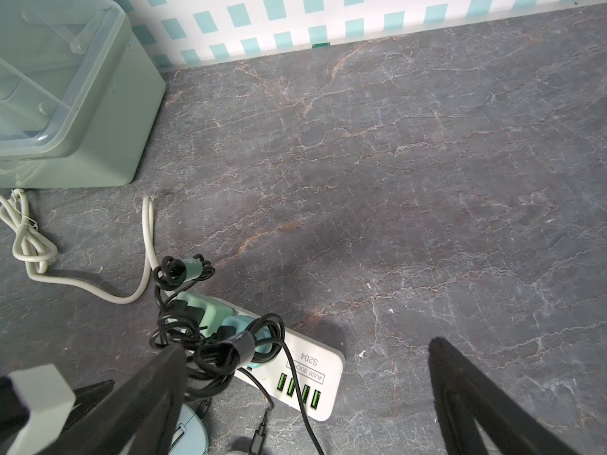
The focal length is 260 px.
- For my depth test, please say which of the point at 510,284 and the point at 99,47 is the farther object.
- The point at 99,47.
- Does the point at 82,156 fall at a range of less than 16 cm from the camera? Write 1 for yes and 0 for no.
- 0
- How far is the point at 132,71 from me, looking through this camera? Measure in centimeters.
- 35.5 cm.
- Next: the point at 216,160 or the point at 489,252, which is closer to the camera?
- The point at 489,252.
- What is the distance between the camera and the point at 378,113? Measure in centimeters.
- 33.7 cm.
